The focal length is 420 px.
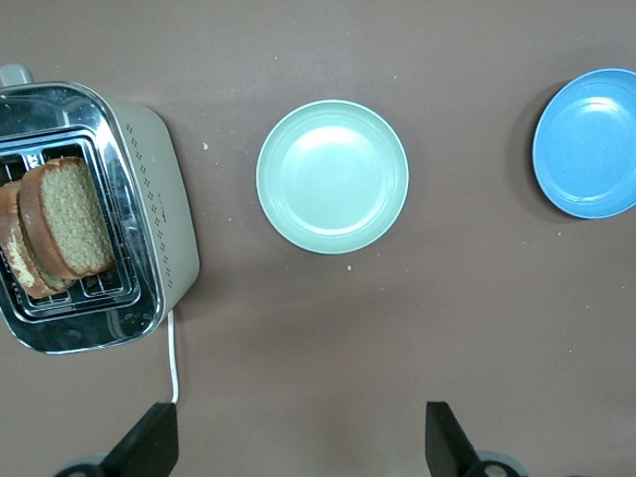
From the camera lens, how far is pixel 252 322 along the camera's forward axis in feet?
2.00

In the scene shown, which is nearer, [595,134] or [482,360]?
[595,134]

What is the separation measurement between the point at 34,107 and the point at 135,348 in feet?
1.18

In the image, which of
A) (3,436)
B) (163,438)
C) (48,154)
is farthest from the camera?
(3,436)

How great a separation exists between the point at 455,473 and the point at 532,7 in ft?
2.03

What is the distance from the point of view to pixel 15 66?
16.41 inches

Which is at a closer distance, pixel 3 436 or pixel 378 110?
pixel 378 110

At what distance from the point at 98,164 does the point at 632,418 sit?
2.798ft

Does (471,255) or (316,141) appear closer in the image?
(316,141)

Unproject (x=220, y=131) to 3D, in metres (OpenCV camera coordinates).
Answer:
(-0.126, -0.139, 0.557)

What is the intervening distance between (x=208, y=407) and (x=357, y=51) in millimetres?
544

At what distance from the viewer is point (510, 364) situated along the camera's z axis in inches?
25.23

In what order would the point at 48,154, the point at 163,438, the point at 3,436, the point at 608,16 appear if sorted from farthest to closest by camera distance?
the point at 3,436, the point at 608,16, the point at 48,154, the point at 163,438

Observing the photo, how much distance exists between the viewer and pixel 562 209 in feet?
1.89

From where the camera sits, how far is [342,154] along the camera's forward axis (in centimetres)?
56.3

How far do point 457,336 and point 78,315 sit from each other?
49.9 centimetres

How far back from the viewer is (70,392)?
0.61 meters

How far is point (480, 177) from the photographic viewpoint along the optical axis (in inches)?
23.04

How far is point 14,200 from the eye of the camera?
351 millimetres

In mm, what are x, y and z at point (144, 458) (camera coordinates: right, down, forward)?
(-51, 65, 123)

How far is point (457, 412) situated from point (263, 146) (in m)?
0.50

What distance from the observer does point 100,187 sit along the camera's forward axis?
0.39m

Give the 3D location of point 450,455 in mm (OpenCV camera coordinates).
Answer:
(37, 61, 115)
